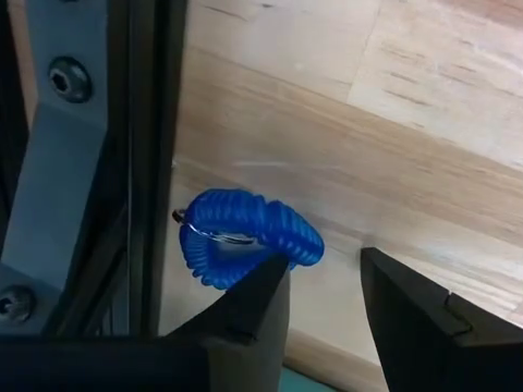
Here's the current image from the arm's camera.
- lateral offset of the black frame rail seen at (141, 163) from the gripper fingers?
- 5.3 centimeters left, roughly.
